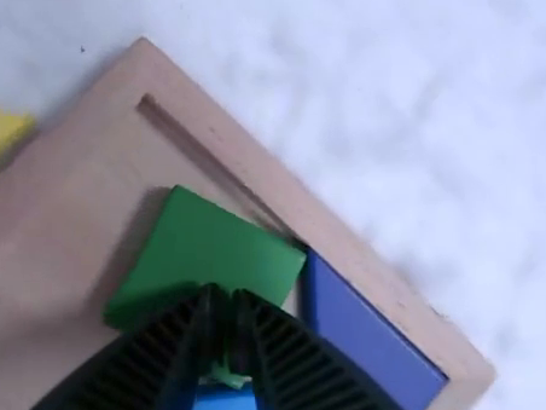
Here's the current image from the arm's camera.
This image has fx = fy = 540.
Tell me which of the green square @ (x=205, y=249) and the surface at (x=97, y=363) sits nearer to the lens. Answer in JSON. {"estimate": "surface at (x=97, y=363)"}
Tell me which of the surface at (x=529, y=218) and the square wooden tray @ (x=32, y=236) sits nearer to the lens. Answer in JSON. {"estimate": "square wooden tray @ (x=32, y=236)"}
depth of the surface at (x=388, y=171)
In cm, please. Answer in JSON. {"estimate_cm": 14.1}
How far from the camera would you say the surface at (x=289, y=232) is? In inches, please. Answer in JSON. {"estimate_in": 5.1}
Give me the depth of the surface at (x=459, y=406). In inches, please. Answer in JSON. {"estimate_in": 5.3}
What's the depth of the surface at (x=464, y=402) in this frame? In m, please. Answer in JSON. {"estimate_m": 0.134}
